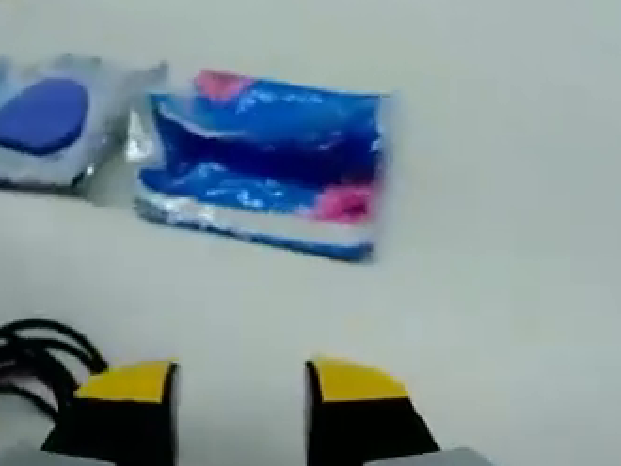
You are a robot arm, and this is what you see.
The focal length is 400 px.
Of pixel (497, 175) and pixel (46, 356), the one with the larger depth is pixel (497, 175).
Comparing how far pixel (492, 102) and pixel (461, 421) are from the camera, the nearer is pixel (461, 421).
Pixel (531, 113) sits 22.1cm from the camera.
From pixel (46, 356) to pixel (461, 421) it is 18.3cm.
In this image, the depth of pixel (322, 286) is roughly 17.6cm.
